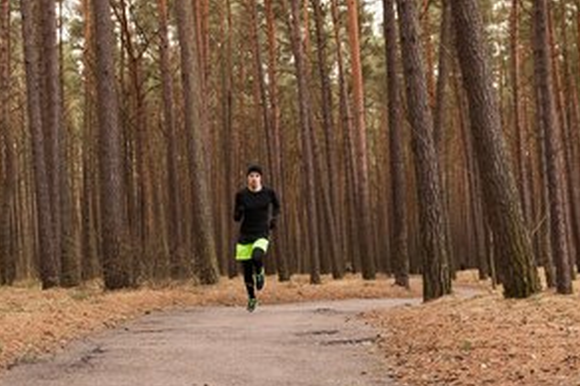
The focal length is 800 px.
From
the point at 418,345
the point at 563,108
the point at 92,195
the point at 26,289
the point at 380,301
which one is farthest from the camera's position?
the point at 92,195

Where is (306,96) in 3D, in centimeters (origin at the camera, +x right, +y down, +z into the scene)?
(50, -279, 2314)

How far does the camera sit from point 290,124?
44311 millimetres

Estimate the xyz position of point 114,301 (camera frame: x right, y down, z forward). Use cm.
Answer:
(-296, 183, 1379)

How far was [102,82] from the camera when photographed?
55.5ft

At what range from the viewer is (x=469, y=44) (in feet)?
38.6

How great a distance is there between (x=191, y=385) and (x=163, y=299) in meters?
9.02

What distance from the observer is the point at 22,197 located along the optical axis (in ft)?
145

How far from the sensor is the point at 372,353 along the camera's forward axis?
26.7 ft

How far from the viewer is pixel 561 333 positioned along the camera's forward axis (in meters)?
7.65

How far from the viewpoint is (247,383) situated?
6536 mm

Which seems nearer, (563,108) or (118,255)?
(118,255)

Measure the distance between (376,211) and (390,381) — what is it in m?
36.3

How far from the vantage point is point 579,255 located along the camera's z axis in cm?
2679

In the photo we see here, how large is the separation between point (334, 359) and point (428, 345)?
102 cm

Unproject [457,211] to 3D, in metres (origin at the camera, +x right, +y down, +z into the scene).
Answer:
(9.38, 1.05, 44.31)

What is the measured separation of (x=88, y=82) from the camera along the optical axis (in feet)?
105

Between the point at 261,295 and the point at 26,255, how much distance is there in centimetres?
2738

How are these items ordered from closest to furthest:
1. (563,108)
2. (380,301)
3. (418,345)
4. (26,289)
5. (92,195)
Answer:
(418,345)
(380,301)
(26,289)
(563,108)
(92,195)

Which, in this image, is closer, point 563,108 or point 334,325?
point 334,325

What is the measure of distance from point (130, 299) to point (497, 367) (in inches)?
361

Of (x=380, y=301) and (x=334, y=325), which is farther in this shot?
(x=380, y=301)

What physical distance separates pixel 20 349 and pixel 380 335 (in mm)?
3961
